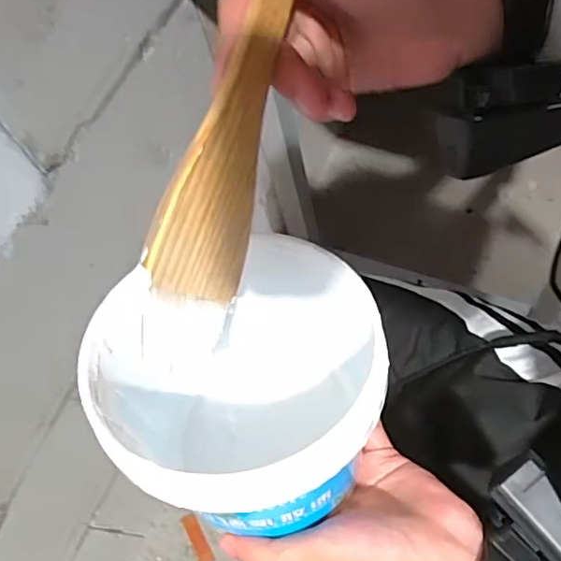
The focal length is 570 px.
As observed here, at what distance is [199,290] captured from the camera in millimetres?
248

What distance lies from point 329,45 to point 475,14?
6.8 centimetres

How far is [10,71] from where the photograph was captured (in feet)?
1.791

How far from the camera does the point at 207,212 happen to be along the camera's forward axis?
24.1 centimetres

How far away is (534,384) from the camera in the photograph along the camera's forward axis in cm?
45.1

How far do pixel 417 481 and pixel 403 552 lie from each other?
0.167 feet

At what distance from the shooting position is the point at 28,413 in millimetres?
676

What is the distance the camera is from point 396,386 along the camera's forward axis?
0.536 m

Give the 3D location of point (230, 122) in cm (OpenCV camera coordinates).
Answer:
(-1.6, -5.9, 23.8)

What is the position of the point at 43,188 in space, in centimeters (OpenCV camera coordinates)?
(-21.8, -8.1, 60.4)

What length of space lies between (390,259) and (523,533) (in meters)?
0.885

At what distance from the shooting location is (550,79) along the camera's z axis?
0.859ft

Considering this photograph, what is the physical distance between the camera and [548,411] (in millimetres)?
422

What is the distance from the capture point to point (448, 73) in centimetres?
27.8

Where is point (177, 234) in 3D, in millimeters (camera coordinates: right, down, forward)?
(-37, -16, 232)
